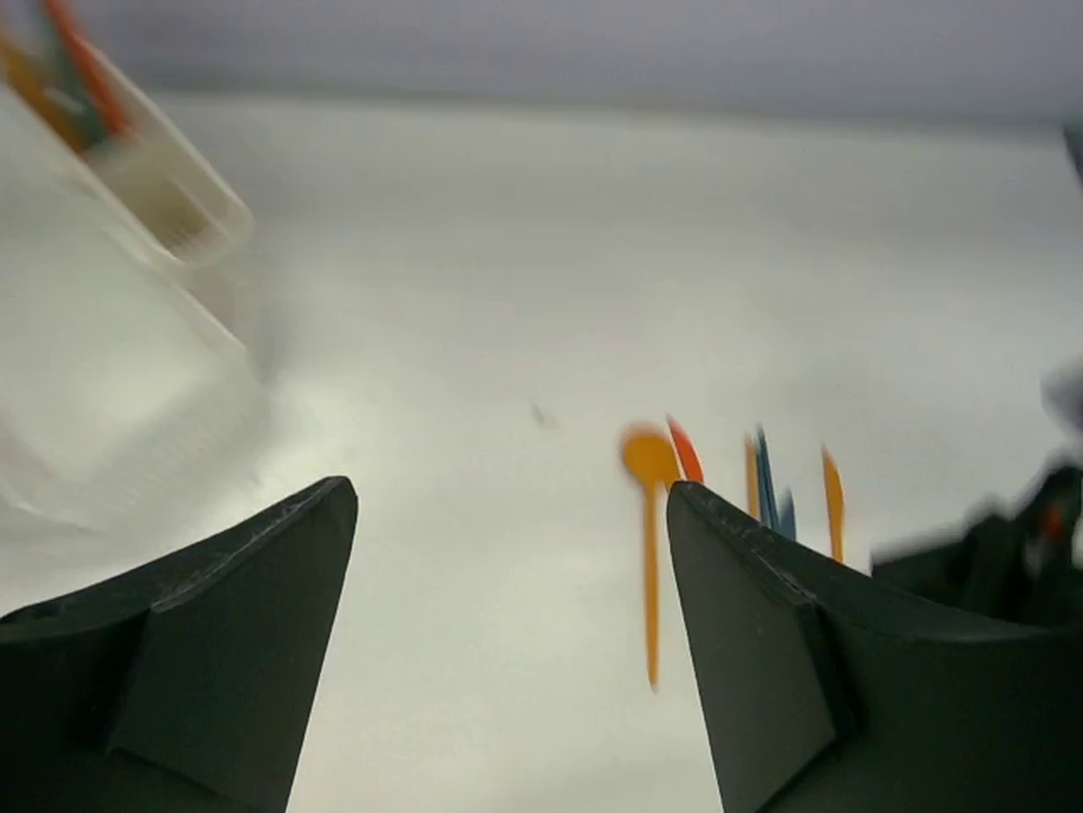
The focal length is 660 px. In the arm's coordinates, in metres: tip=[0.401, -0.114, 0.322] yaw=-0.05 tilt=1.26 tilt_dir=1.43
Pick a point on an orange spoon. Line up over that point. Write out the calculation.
Orange spoon: pixel (648, 456)
Going straight down, the gripper lands at: (403, 606)
Gap right in the image ~ 0.170 m
Gap up in the image ~ 0.112 m
Image right, in the arm's axes = (cos(yaw), sin(yaw)) = (cos(-0.05), sin(-0.05)) = (0.999, -0.050)
Image up, in the arm's axes = (-sin(yaw), cos(yaw)) = (0.050, 0.999)
Move = gap right * image right + gap up * image up = 0.170 * (0.999, -0.050) + 0.112 * (0.050, 0.999) = (0.175, 0.103) m
Target = tip + move = (0.401, -0.114) + (0.175, 0.103) = (0.576, -0.011) m
Length of the move = sqrt(0.175**2 + 0.103**2) = 0.203 m
Lined up to begin with (within 0.02 m)? 0.203 >= 0.02, so no
